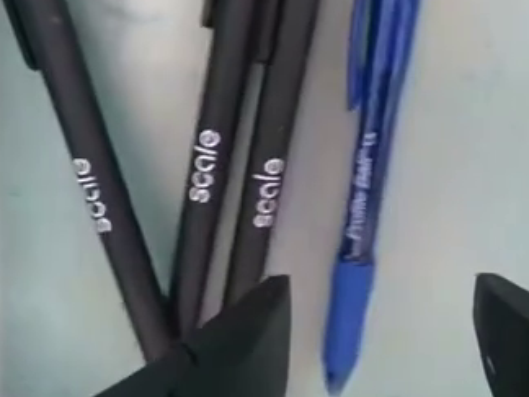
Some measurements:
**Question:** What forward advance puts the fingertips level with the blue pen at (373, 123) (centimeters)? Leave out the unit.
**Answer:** 3.5

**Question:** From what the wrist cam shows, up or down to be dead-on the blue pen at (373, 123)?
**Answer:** up

